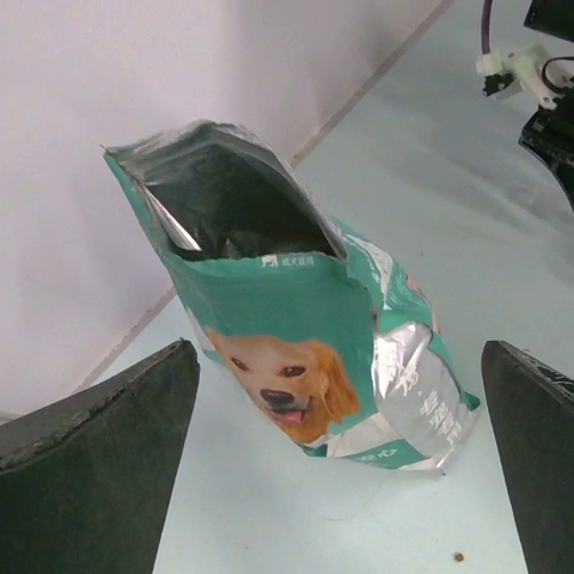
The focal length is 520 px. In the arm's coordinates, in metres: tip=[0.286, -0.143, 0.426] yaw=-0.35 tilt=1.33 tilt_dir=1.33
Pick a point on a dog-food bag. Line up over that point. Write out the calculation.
Dog-food bag: pixel (307, 310)
Spot straight below the gripper: (500, 469)
Error right in the image ~ -0.052 m
Error up in the image ~ 0.053 m
Image right, in the arm's axes = (cos(yaw), sin(yaw)) = (cos(-0.35), sin(-0.35)) = (0.939, -0.343)
Image up, in the arm's axes = (-sin(yaw), cos(yaw)) = (0.343, 0.939)
Move = error right * image right + error up * image up = -0.052 * (0.939, -0.343) + 0.053 * (0.343, 0.939) = (-0.031, 0.068) m
Target = tip + move = (0.286, -0.143) + (-0.031, 0.068) = (0.255, -0.075) m
Distance to move = sqrt((-0.031)**2 + 0.068**2) = 0.075 m
Lined up before the move (within 0.02 m)? 0.075 >= 0.02, so no
